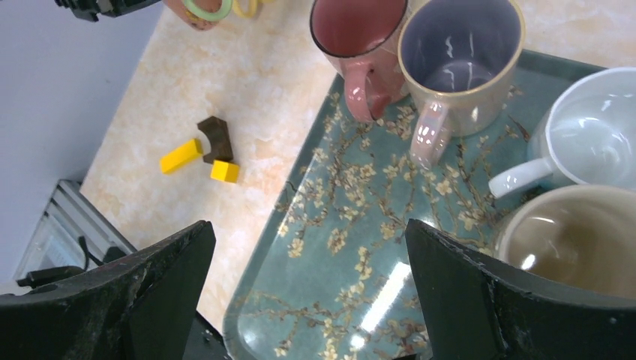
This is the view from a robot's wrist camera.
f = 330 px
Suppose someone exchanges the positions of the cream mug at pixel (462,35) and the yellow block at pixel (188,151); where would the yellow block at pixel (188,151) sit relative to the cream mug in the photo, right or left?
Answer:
right
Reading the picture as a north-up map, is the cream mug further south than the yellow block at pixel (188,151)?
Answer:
no
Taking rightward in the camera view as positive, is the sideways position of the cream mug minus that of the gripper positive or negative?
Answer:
positive
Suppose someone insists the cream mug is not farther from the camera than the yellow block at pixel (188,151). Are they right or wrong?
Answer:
right
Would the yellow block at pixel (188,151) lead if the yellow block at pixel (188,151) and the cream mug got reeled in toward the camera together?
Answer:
no
